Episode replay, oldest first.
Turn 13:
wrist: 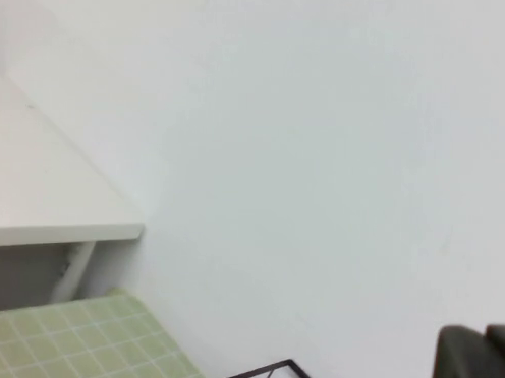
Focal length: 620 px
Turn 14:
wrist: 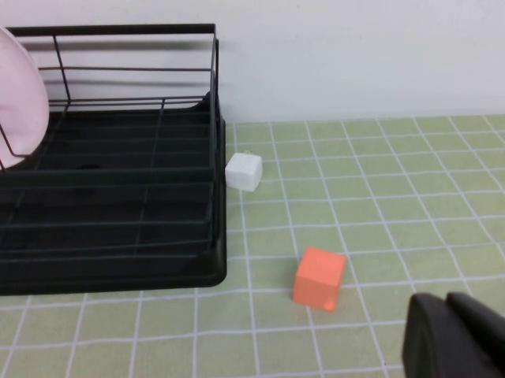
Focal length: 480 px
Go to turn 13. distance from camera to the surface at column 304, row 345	0.853 m
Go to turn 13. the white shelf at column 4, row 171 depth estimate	1.037 m
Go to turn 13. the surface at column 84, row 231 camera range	1.007 m
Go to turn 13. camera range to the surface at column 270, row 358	0.892 m
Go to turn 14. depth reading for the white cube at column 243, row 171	0.506 m
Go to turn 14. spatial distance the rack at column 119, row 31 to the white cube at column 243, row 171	0.227 m
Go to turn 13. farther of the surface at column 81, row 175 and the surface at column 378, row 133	the surface at column 81, row 175
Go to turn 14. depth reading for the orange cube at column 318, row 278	0.385 m
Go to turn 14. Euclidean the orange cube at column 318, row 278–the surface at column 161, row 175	0.151 m
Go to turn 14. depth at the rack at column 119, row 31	0.560 m
